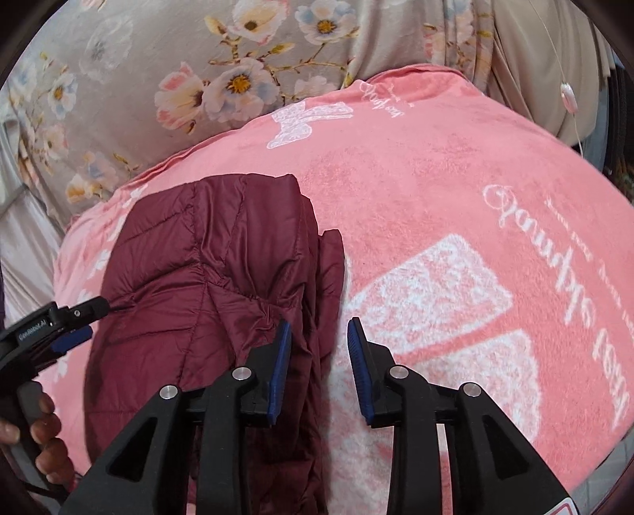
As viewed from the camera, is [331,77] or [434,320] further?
[331,77]

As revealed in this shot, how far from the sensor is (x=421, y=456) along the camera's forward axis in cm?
4.1

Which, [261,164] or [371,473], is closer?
[371,473]

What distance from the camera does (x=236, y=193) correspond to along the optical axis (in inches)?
6.80

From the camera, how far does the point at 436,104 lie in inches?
17.18

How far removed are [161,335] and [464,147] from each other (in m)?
0.427

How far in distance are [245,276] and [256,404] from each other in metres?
0.097

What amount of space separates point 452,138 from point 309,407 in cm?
41.4

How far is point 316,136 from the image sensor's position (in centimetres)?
44.9

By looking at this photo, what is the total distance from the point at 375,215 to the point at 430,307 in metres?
0.118

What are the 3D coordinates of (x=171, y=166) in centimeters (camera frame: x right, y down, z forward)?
(-48.5, -33.0, 65.6)

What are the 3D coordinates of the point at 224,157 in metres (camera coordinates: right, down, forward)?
(-0.232, -0.270, 0.535)

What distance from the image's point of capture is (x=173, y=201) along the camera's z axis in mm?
190

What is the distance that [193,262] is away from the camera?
0.162 meters

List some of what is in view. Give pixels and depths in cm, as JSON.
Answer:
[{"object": "pink blanket", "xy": [456, 198], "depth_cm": 23.1}, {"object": "maroon jacket", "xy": [206, 254], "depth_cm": 15.8}]

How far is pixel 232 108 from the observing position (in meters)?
0.589

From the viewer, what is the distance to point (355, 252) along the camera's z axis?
22.7 centimetres
